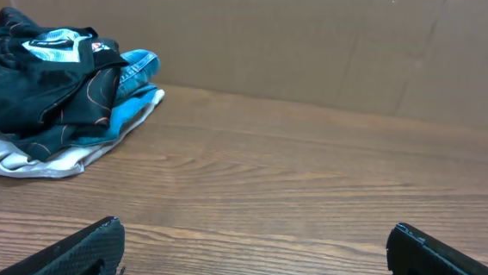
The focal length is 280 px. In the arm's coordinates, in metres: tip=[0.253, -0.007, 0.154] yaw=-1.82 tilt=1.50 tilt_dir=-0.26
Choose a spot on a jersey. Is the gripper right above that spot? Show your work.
Jersey: at (56, 87)
Going straight down, the gripper lands: below the image
Error right in the image ≈ -0.226 m
Error up in the image ≈ 0.242 m
Image right, in the arm's axes = (cos(yaw), sin(yaw)) = (cos(-1.82), sin(-1.82)) = (-0.247, -0.969)
Image up, in the arm's axes = (-sin(yaw), cos(yaw)) = (0.969, -0.247)
Move = error right * image right + error up * image up = -0.226 * (-0.247, -0.969) + 0.242 * (0.969, -0.247) = (0.290, 0.159) m
Target = tip + move = (0.253, -0.007) + (0.290, 0.159) = (0.543, 0.152) m
Distance to move = sqrt(0.290^2 + 0.159^2) = 0.331 m
Lined up (within 0.02 m)? 0.331 >= 0.02, so no
